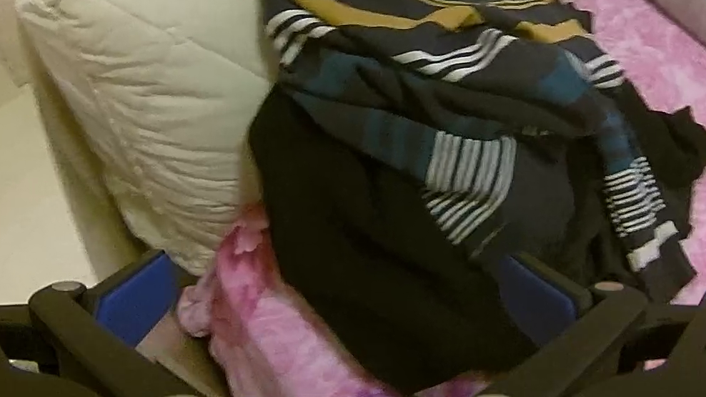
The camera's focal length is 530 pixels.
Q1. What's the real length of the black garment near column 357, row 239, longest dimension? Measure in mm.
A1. I'd put the black garment near column 357, row 239 at 292 mm.

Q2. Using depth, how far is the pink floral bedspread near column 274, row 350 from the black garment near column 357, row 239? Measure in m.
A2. About 0.144 m, straight-line.

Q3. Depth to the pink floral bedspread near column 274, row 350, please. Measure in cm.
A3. That's 47.1 cm.

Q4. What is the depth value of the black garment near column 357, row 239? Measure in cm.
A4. The depth is 43.2 cm.

